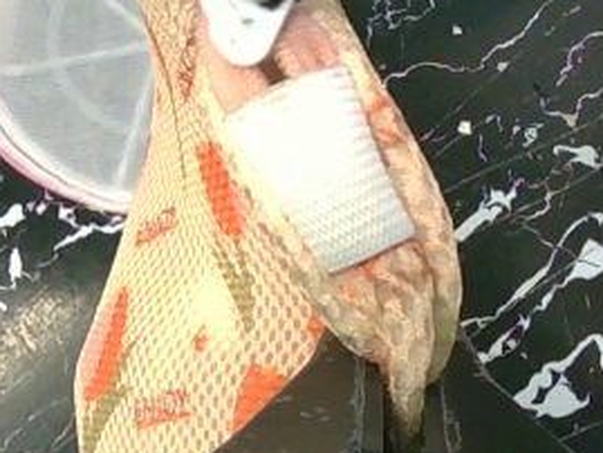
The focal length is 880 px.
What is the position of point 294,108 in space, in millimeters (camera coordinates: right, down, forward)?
(-1, -14, 105)

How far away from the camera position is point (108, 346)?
22.3cm

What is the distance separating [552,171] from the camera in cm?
37.8

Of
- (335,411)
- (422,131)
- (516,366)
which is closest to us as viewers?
(335,411)

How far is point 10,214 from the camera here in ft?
1.22

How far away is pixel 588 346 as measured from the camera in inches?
14.00

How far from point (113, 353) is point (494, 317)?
0.19 m

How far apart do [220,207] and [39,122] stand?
208 mm

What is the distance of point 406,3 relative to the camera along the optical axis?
15.82 inches

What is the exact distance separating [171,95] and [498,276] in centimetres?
20.5

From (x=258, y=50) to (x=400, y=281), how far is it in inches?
1.29

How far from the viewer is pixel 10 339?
358 millimetres

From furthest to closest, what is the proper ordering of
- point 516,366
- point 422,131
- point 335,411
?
point 422,131, point 516,366, point 335,411

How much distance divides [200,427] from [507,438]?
0.358 ft

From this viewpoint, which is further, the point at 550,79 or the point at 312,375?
the point at 550,79

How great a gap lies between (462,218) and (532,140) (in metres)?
0.05

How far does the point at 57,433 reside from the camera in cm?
34.8

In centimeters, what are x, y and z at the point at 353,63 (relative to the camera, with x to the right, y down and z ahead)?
(0.7, -2.0, 11.0)

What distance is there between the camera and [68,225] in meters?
0.37

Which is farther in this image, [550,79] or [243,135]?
[550,79]

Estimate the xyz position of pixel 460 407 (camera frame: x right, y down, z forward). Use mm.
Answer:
(17, 20, 95)

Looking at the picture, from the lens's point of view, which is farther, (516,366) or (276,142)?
(516,366)

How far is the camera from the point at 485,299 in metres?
0.36
